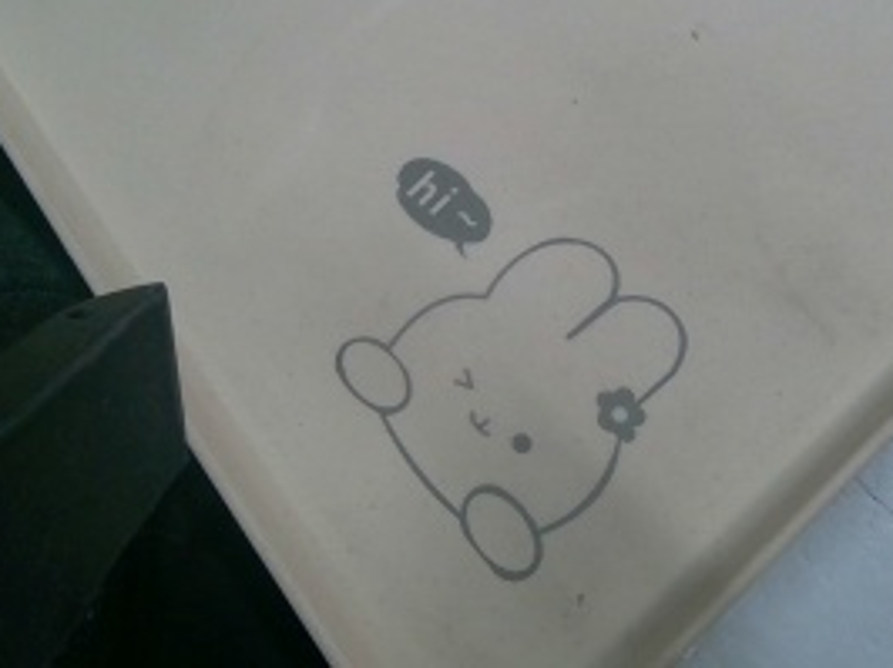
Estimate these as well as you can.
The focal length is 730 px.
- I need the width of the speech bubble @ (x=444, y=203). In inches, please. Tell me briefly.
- Something like 0.7in.
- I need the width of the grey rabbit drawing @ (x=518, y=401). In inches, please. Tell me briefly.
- Something like 2.8in.
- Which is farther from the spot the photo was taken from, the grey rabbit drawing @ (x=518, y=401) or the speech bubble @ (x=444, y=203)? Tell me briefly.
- The speech bubble is more distant.
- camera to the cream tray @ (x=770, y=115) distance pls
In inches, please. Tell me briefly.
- Depth: 8.0in.
